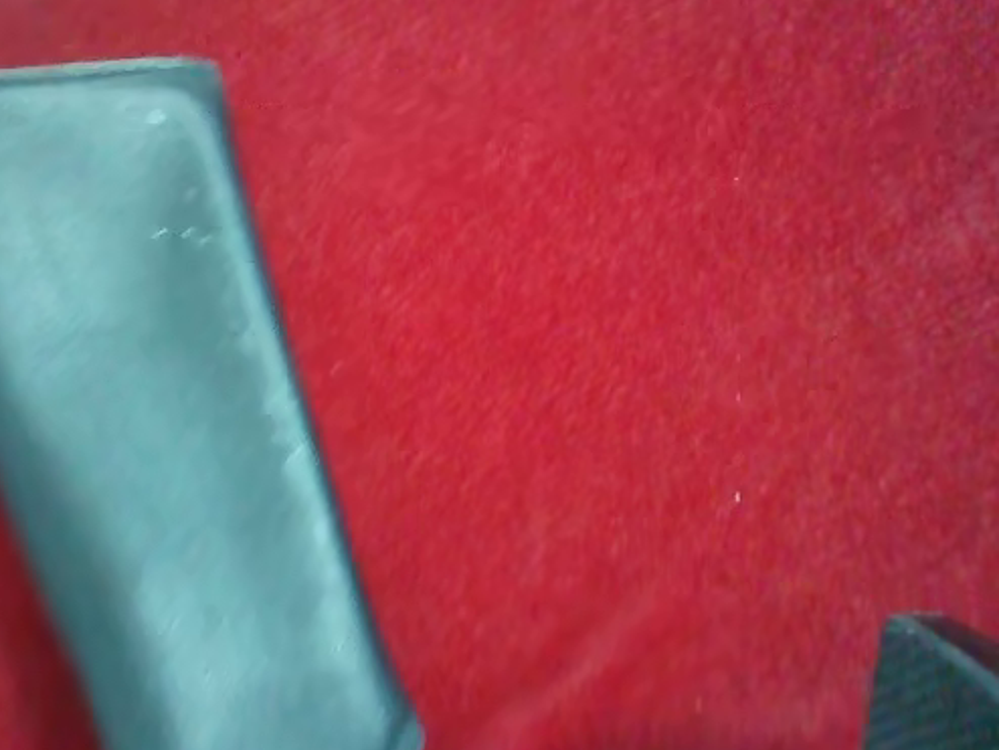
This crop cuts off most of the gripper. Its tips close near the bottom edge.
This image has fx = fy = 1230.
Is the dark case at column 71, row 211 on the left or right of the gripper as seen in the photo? Left
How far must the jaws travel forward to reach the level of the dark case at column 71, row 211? 5.9 inches
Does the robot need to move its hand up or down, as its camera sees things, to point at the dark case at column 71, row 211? Up
